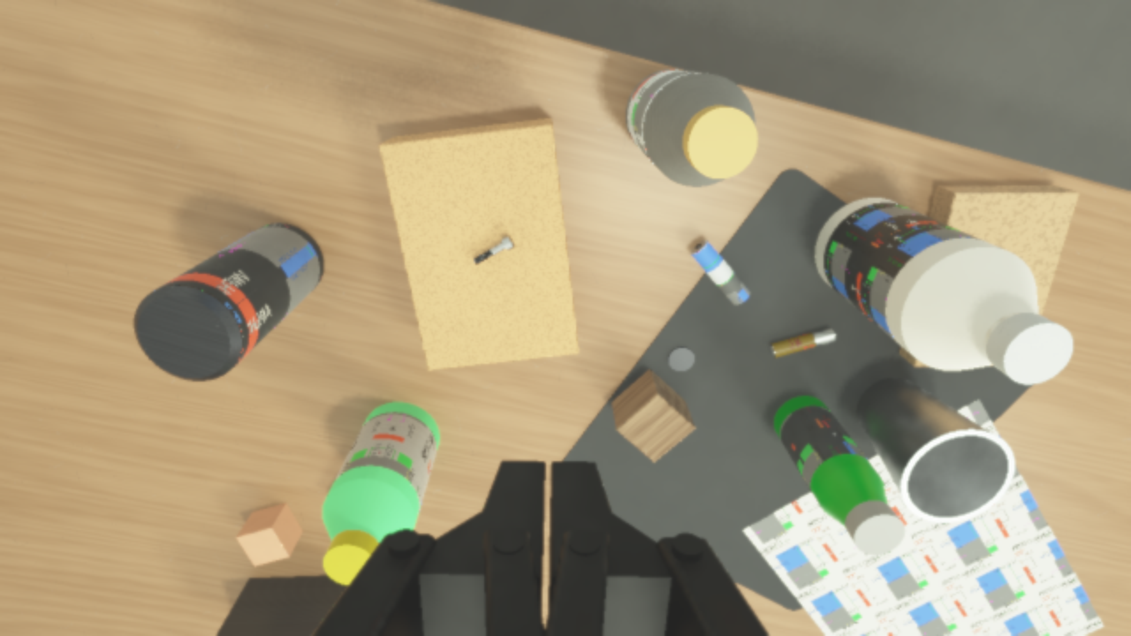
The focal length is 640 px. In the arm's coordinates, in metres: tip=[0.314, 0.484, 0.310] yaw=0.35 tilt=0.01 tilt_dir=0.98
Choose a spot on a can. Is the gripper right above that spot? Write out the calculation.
Can: at (228, 302)
Going straight down, the gripper lands at: (551, 190)
Error right in the picture ≈ -0.160 m
Error up in the picture ≈ -0.044 m
Picture right, in the arm's axes = (cos(yaw), sin(yaw)) = (cos(0.35), sin(0.35)) = (0.939, 0.343)
Picture up, in the arm's axes = (-sin(yaw), cos(yaw)) = (-0.343, 0.939)
Move = error right * picture right + error up * picture up = -0.160 * (0.939, 0.343) + (-0.044) * (-0.343, 0.939) = (-0.135, -0.096) m
Goal = tip + move = (0.314, 0.484) + (-0.135, -0.096) = (0.179, 0.388) m
Length of the move = sqrt((-0.135)^2 + (-0.096)^2) = 0.166 m
Lined up (within 0.02 m)? 0.166 >= 0.02, so no
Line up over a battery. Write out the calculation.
Battery: at (720, 272)
Going straight down, the gripper lands at: (551, 190)
Error right in the picture ≈ 0.116 m
Error up in the picture ≈ -0.057 m
Picture right, in the arm's axes = (cos(yaw), sin(yaw)) = (cos(0.35), sin(0.35)) = (0.939, 0.343)
Picture up, in the arm's axes = (-sin(yaw), cos(yaw)) = (-0.343, 0.939)
Move = error right * picture right + error up * picture up = 0.116 * (0.939, 0.343) + (-0.057) * (-0.343, 0.939) = (0.128, -0.014) m
Goal = tip + move = (0.314, 0.484) + (0.128, -0.014) = (0.442, 0.470) m
Length of the move = sqrt(0.128^2 + (-0.014)^2) = 0.129 m
Lined up before the move (within 0.02 m)? 0.129 >= 0.02, so no
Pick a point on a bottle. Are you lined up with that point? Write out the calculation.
Bottle: at (690, 128)
Going straight down, the gripper lands at: (551, 190)
Error right in the picture ≈ 0.060 m
Error up in the picture ≈ 0.048 m
Picture right, in the arm's axes = (cos(yaw), sin(yaw)) = (cos(0.35), sin(0.35)) = (0.939, 0.343)
Picture up, in the arm's axes = (-sin(yaw), cos(yaw)) = (-0.343, 0.939)
Move = error right * picture right + error up * picture up = 0.060 * (0.939, 0.343) + 0.048 * (-0.343, 0.939) = (0.040, 0.066) m
Goal = tip + move = (0.314, 0.484) + (0.040, 0.066) = (0.354, 0.550) m
Length of the move = sqrt(0.040^2 + 0.066^2) = 0.077 m
Lined up (within 0.02 m)? 0.077 >= 0.02, so no
